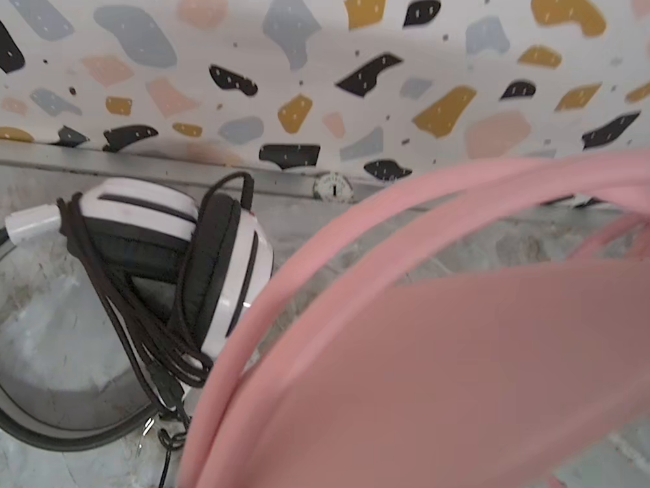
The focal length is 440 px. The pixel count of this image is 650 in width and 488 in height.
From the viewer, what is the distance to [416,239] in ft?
0.25

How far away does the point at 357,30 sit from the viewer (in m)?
0.33

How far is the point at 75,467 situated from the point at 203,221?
176mm

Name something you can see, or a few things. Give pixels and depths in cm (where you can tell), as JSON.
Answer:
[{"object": "pink headset", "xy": [461, 376]}, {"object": "white headset", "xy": [138, 205], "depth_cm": 24.0}]

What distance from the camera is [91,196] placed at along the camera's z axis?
24.3cm

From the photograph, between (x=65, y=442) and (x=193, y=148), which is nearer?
(x=65, y=442)

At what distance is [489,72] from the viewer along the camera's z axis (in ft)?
1.25

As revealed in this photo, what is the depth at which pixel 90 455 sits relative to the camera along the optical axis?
0.26 metres

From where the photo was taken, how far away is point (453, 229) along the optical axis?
7.6cm

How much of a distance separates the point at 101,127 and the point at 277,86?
15.3 centimetres

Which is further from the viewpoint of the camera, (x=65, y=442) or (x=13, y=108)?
(x=13, y=108)

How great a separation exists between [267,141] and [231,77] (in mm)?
78

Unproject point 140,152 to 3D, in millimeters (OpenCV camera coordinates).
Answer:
(-171, -80, 384)

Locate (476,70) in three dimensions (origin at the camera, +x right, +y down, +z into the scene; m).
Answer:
(0.103, -0.118, 0.377)

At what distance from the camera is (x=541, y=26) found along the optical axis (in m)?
0.35

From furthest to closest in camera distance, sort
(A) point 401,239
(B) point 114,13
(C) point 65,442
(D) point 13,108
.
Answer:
1. (D) point 13,108
2. (B) point 114,13
3. (C) point 65,442
4. (A) point 401,239

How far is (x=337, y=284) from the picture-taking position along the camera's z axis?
0.07 meters

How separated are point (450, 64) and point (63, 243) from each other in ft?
1.04
